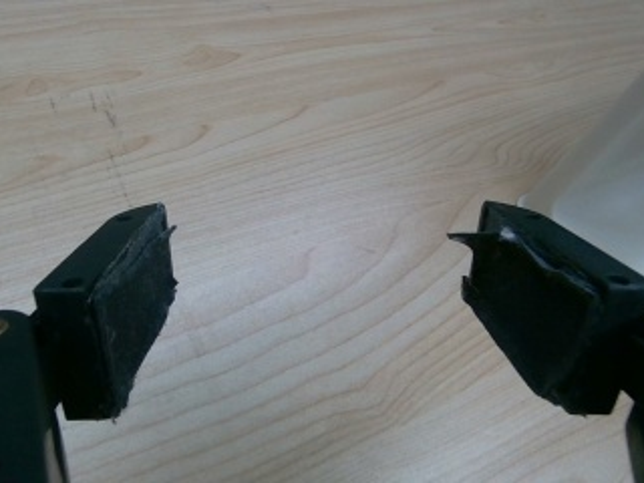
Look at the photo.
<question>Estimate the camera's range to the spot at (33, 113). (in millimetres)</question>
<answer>around 222 millimetres</answer>
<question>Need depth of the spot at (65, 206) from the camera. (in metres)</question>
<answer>around 0.194 metres</answer>
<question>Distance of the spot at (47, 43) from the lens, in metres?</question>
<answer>around 0.257 metres</answer>
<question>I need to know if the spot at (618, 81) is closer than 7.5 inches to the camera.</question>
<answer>no</answer>
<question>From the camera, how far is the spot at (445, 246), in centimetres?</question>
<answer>around 22.9 centimetres</answer>
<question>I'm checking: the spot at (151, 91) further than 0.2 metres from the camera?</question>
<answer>yes</answer>
